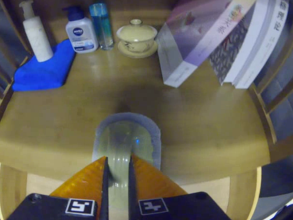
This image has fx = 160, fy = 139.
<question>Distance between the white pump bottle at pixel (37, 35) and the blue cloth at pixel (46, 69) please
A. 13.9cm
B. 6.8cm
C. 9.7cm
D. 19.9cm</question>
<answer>C.</answer>
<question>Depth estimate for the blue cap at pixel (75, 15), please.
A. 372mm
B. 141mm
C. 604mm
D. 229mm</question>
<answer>D.</answer>
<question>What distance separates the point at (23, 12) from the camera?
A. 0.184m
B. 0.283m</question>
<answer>A.</answer>
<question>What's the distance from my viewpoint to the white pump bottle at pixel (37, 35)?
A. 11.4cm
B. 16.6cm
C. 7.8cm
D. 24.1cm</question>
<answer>D.</answer>
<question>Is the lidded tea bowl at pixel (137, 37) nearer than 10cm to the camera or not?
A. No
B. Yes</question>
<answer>A.</answer>
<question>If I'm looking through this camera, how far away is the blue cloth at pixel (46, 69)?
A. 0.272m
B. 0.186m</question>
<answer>A.</answer>
